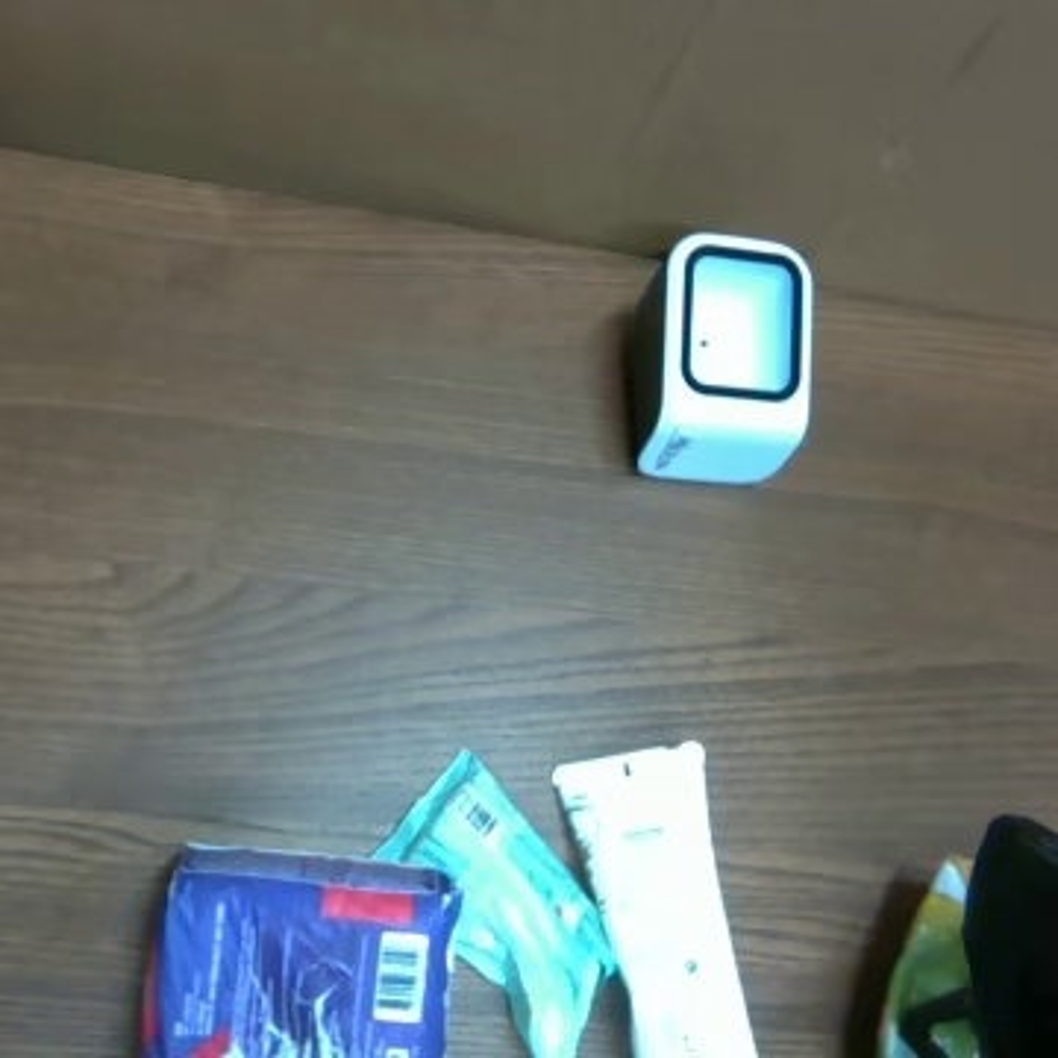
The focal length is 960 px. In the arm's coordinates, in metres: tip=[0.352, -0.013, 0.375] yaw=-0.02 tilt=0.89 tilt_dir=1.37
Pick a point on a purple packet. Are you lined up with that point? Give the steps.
Purple packet: at (301, 971)
Going straight down, the gripper lands at: (269, 924)
Error right in the image ≈ 0.014 m
Error up in the image ≈ -0.017 m
Image right, in the arm's axes = (cos(yaw), sin(yaw)) = (cos(-0.02), sin(-0.02)) = (1.000, -0.020)
Image up, in the arm's axes = (-sin(yaw), cos(yaw)) = (0.020, 1.000)
Move = error right × image right + error up × image up = 0.014 × (1.000, -0.020) + (-0.017) × (0.020, 1.000) = (0.014, -0.017) m
Goal = tip + move = (0.352, -0.013) + (0.014, -0.017) = (0.366, -0.030) m
Length of the move = √(0.014² + (-0.017)²) = 0.022 m
Lined up (within 0.02 m)? 0.022 ≥ 0.02, so no
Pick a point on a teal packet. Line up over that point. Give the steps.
Teal packet: at (536, 941)
Going straight down, the gripper lands at: (269, 924)
Error right in the image ≈ 0.122 m
Error up in the image ≈ -0.005 m
Image right, in the arm's axes = (cos(yaw), sin(yaw)) = (cos(-0.02), sin(-0.02)) = (1.000, -0.020)
Image up, in the arm's axes = (-sin(yaw), cos(yaw)) = (0.020, 1.000)
Move = error right × image right + error up × image up = 0.122 × (1.000, -0.020) + (-0.005) × (0.020, 1.000) = (0.122, -0.007) m
Goal = tip + move = (0.352, -0.013) + (0.122, -0.007) = (0.474, -0.020) m
Length of the move = √(0.122² + (-0.007)²) = 0.122 m
Already lined up (within 0.02 m)? 0.122 ≥ 0.02, so no
